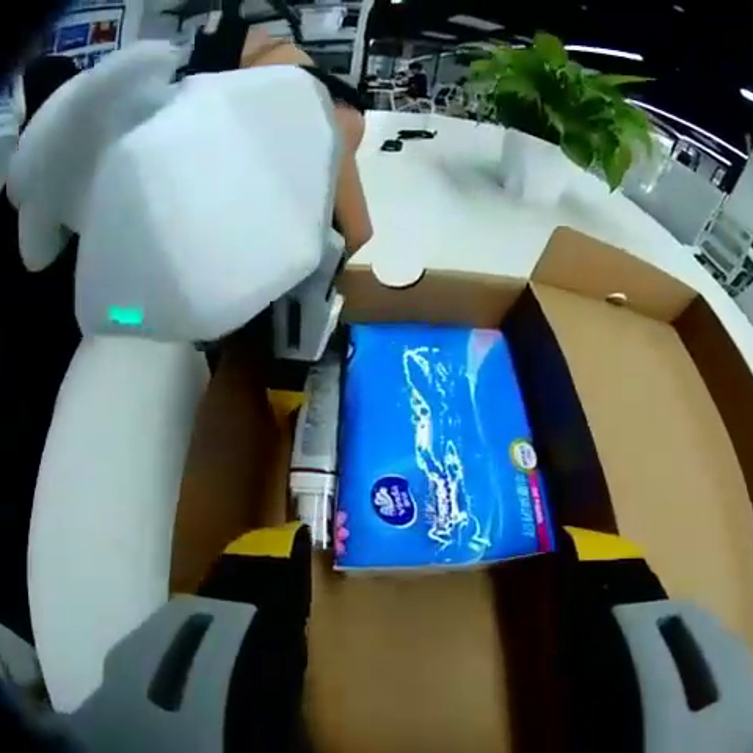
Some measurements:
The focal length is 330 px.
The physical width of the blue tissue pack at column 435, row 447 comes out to 92 mm.
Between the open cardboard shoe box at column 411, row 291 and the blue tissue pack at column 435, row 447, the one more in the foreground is the blue tissue pack.
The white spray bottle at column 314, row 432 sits 171 mm from the camera.
